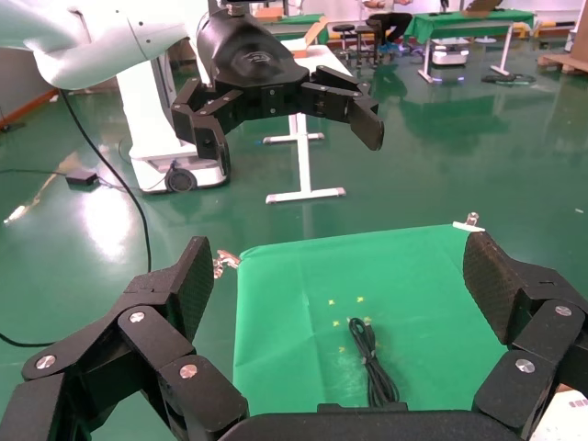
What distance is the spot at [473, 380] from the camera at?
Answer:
Somewhere near 0.635 m.
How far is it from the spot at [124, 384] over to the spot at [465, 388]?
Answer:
0.656 m or so.
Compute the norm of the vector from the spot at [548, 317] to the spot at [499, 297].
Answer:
Somewhere around 0.027 m.
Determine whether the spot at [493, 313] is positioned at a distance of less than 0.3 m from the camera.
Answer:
yes
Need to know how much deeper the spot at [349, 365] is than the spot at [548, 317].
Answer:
The spot at [349, 365] sits 0.585 m further back.
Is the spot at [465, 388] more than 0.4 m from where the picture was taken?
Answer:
yes
